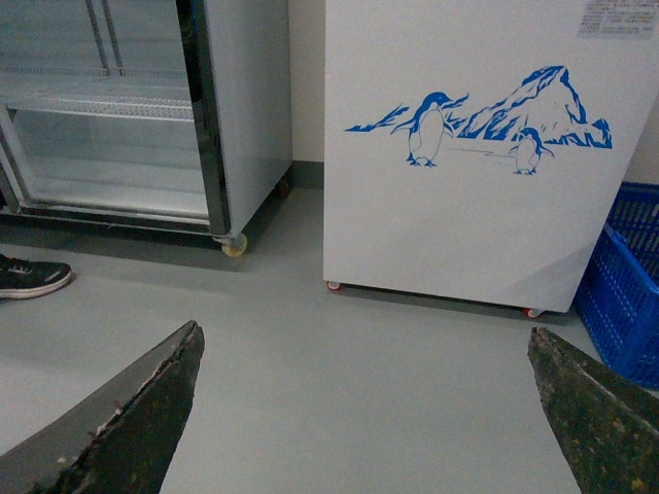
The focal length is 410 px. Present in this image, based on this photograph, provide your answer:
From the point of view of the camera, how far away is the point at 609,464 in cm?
7.5

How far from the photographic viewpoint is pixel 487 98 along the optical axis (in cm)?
66.0

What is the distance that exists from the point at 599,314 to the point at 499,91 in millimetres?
490

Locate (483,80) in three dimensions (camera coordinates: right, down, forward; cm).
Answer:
(24.5, -27.4, 64.9)

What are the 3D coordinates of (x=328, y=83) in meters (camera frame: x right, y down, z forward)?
(-0.001, -0.288, 0.697)

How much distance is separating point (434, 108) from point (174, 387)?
69.1cm

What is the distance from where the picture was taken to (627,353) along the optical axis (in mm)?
714

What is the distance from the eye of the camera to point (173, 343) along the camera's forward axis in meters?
0.087

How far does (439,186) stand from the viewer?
757 millimetres

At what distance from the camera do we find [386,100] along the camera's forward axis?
69.6 cm

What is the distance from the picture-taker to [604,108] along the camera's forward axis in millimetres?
635

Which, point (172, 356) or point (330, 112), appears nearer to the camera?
point (172, 356)

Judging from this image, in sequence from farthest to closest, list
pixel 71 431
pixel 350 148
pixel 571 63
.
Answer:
1. pixel 350 148
2. pixel 571 63
3. pixel 71 431

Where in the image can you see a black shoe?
(31, 276)

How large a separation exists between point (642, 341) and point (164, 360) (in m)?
0.842

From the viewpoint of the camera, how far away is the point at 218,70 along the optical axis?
0.768 metres

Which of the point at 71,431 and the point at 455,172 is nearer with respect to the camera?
the point at 71,431

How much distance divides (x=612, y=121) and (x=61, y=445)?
0.794 meters
